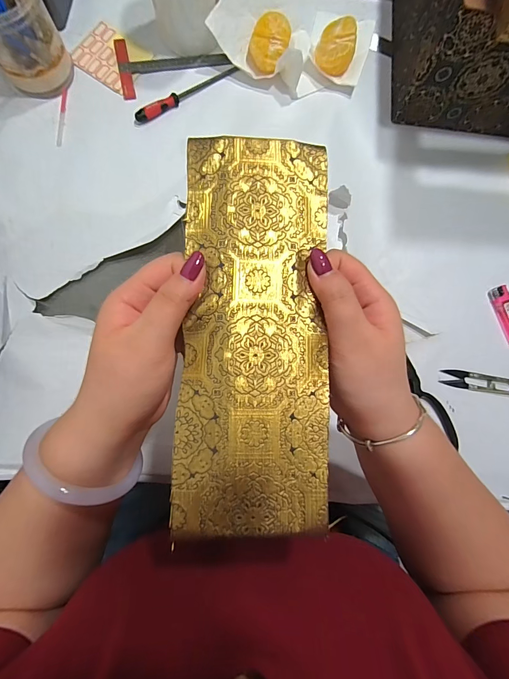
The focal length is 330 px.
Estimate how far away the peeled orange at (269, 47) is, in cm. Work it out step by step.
Opposite edges: (278, 11), (258, 75)
Physical size ≈ 8.8 cm
Size in pixels = √((278 - 258)² + (75 - 11)²) = 67 px
Depth = focal length · physical size / size in pixels = 330 · 8.8 / 67 = 43.3 cm
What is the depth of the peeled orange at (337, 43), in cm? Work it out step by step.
Opposite edges: (350, 16), (326, 76)
Physical size ≈ 8.5 cm
Size in pixels = √((350 - 326)² + (76 - 16)²) = 65 px
Depth = focal length · physical size / size in pixels = 330 · 8.5 / 65 = 43.2 cm
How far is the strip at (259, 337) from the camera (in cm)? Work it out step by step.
Opposite edges: (249, 138), (249, 535)
Physical size ≈ 25.1 cm
Size in pixels = 535 - 138 = 397 px
Depth = focal length · physical size / size in pixels = 330 · 25.1 / 397 = 20.9 cm
